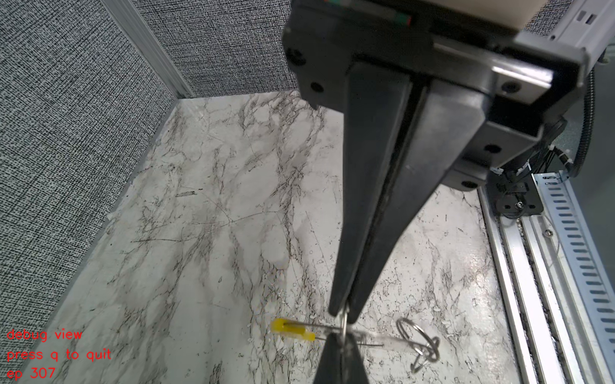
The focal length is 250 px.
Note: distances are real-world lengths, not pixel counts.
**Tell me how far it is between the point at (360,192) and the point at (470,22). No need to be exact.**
approximately 6 centimeters

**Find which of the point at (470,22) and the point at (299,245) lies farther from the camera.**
the point at (299,245)

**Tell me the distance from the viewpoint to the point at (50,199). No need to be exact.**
approximately 52 centimeters

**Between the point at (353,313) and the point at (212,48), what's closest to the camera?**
the point at (353,313)

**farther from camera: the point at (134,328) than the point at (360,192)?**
yes

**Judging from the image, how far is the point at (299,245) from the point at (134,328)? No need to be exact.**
approximately 28 centimeters

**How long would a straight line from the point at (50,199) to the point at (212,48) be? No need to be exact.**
approximately 45 centimeters

